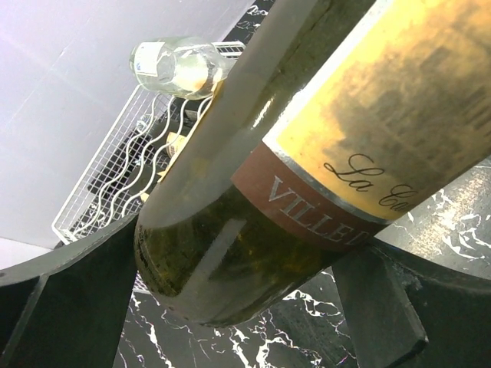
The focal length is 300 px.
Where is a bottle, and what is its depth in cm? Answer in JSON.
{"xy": [331, 129], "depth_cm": 6.8}
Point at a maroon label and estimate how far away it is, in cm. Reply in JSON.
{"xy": [273, 188], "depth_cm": 7.7}
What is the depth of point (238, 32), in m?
0.705
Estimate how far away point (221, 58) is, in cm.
44.0
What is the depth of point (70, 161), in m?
0.681
